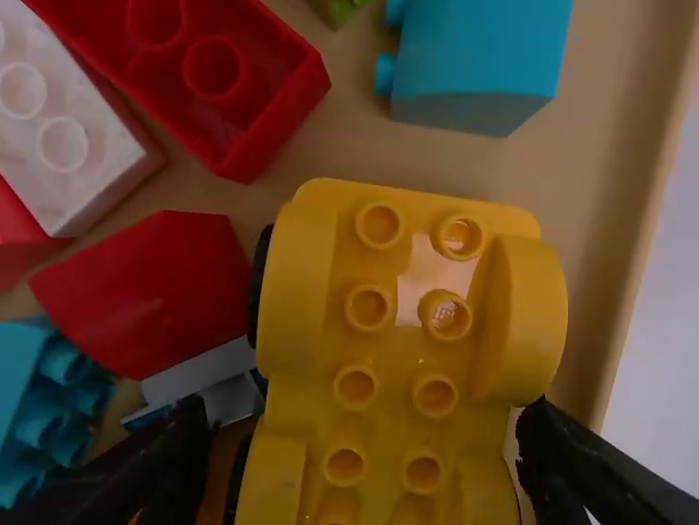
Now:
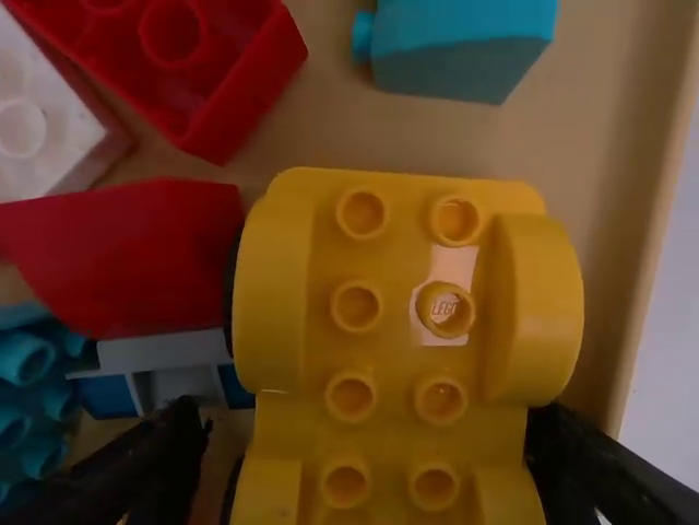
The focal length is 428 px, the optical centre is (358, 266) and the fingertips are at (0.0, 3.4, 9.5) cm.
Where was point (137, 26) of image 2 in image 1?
[181, 62]
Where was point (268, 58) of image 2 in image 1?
[298, 94]
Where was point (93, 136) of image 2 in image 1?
[131, 156]
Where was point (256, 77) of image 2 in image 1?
[286, 109]
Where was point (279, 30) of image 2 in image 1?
[310, 72]
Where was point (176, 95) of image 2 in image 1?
[209, 120]
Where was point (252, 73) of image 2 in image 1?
[284, 107]
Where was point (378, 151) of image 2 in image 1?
[392, 173]
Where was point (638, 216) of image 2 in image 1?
[623, 245]
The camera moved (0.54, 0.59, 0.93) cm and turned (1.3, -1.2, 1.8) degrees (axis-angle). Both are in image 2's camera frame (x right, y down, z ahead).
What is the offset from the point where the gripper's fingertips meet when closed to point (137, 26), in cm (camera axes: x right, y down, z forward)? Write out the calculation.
Same point in image 1: (181, 62)
Lens distortion: small
With the camera's turn undone = (181, 62) rotated by (-1.3, 1.2, -1.8) degrees = (187, 81)
Parallax in y = 81 - 26 = 55 px
Pixels from centre = 81 - 266 = -185 px
Depth = (focal length · move down - pixels from centre · move ahead) / parallax = (428 · 0.59 - (-185) · 0.93) / 55 = (252.52 - (-172.05)) / 55 = 424.57 / 55 = 7.7 cm
Right of the camera = (x - centre x) · depth / focal length = (137 - 358) · 7.7 / 428 = -4.0 cm
Down from the camera = (y - centre y) · depth / focal length = (26 - 266) · 7.7 / 428 = -4.3 cm
From the fingertips = (right, down, depth) - fingertips = (-4.0, -4.3, 7.7) - (0.0, 3.4, 9.5) = (-4.0, -7.7, -1.8) cm
Is that point where the fingertips would close? no
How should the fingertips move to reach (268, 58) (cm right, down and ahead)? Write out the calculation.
Same point in image 1: (298, 94)
Lens distortion: small
With the camera's turn undone = (298, 94) rotated by (-1.3, 1.2, -1.8) degrees = (302, 107)
Parallax in y = 107 - 58 = 49 px
Pixels from centre = 107 - 266 = -159 px
Depth = (focal length · move down - pixels from centre · move ahead) / parallax = (428 · 0.59 - (-159) · 0.93) / 49 = (252.52 - (-147.87)) / 49 = 400.39 / 49 = 8.2 cm
Right of the camera = (x - centre x) · depth / focal length = (268 - 358) · 8.2 / 428 = -1.7 cm
Down from the camera = (y - centre y) · depth / focal length = (58 - 266) · 8.2 / 428 = -4.0 cm
From the fingertips = (right, down, depth) - fingertips = (-1.7, -4.0, 8.2) - (0.0, 3.4, 9.5) = (-1.7, -7.4, -1.3) cm
Is that point where the fingertips would close? no
